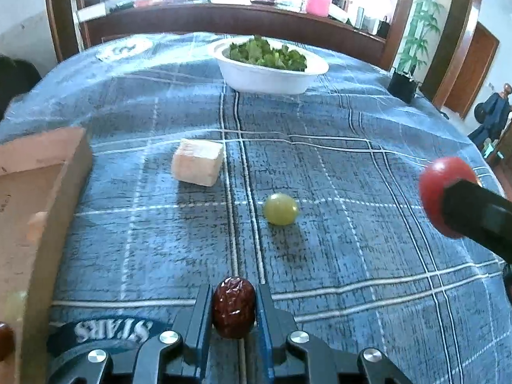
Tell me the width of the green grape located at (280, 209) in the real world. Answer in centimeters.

Around 2.3 cm

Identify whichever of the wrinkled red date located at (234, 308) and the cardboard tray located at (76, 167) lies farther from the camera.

The cardboard tray

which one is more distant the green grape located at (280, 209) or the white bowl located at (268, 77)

The white bowl

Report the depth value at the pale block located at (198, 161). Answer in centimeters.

Around 15.7 cm

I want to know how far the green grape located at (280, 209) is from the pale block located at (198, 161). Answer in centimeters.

Around 6.3 cm

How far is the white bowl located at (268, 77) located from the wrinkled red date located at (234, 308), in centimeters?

Around 22.4 cm

